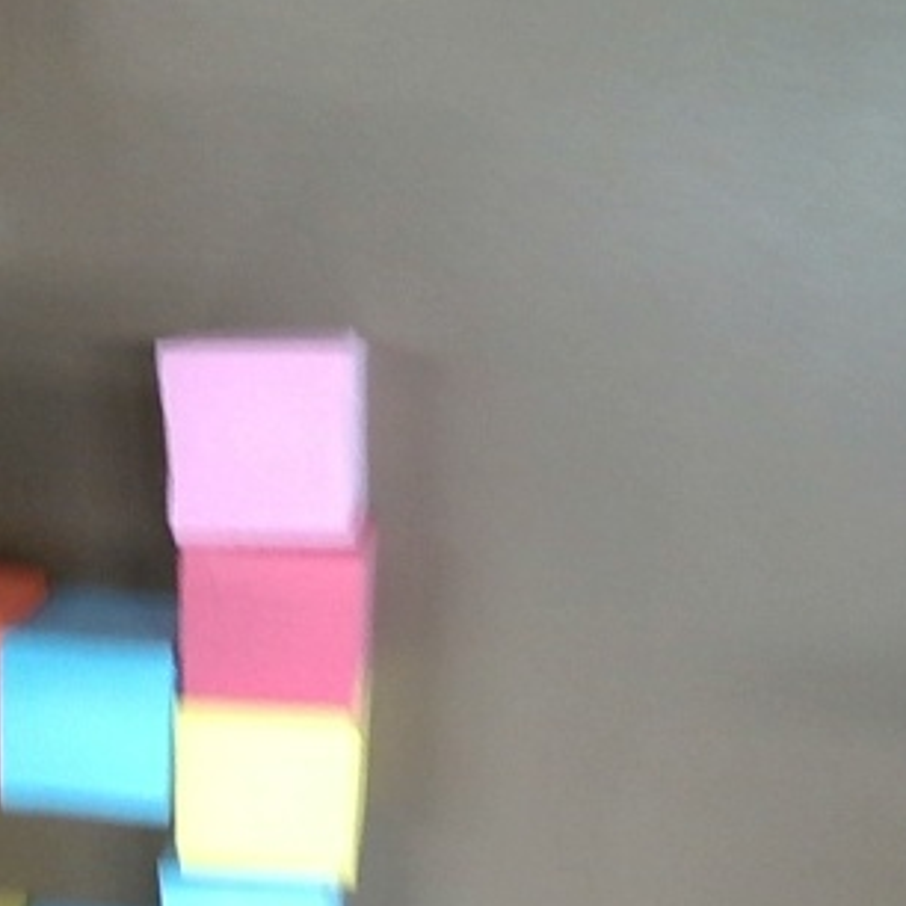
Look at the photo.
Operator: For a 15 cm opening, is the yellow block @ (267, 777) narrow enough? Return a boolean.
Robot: True
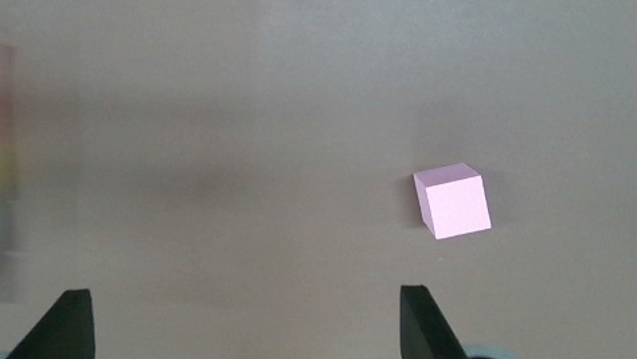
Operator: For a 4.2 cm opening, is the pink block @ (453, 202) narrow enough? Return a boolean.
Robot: False
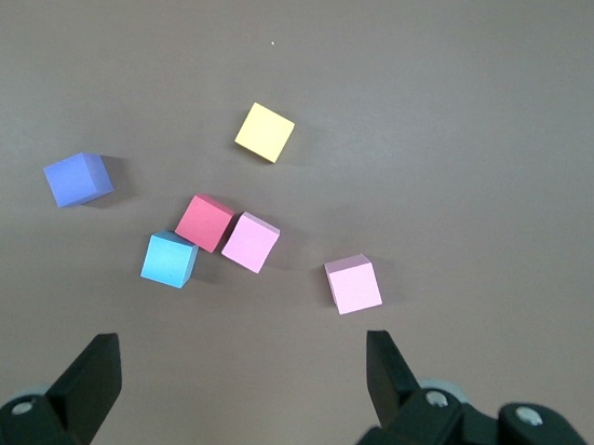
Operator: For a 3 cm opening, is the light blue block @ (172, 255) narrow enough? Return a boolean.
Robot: False
